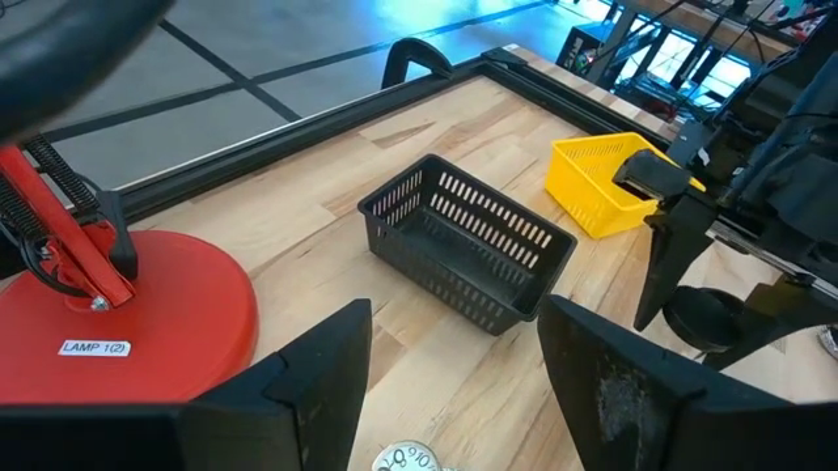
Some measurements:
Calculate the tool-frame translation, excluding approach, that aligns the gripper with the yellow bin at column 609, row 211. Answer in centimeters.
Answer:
Right: 17.4 centimetres; down: 6.1 centimetres
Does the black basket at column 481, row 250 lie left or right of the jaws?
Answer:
Right
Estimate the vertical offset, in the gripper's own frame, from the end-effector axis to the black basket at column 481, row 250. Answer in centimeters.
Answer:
Down: 9.0 centimetres
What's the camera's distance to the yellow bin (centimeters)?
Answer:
41.8 centimetres
